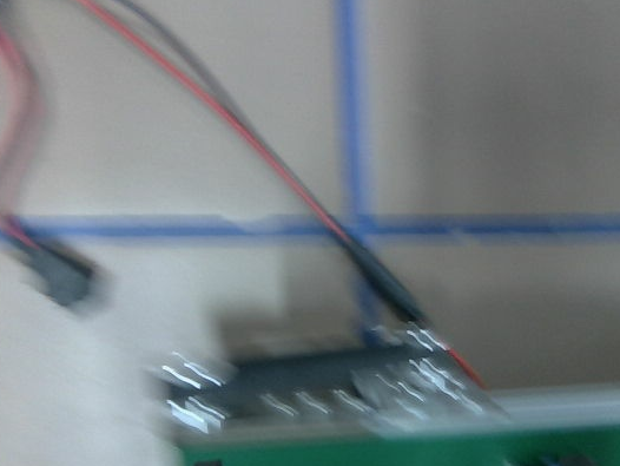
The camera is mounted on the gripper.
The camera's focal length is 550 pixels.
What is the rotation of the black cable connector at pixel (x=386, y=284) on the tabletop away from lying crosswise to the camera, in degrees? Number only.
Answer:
46
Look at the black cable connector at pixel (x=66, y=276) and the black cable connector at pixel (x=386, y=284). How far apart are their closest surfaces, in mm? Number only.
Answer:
119
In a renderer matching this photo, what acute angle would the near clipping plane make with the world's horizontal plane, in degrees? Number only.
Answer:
3
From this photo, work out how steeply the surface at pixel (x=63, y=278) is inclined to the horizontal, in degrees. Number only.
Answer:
8
